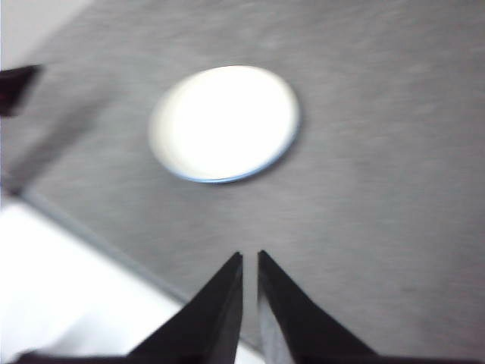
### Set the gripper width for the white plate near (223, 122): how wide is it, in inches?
It measures about 9.7 in.

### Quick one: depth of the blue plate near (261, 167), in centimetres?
Somewhere near 46.2 cm.

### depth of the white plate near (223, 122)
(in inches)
Somewhere near 20.4 in.

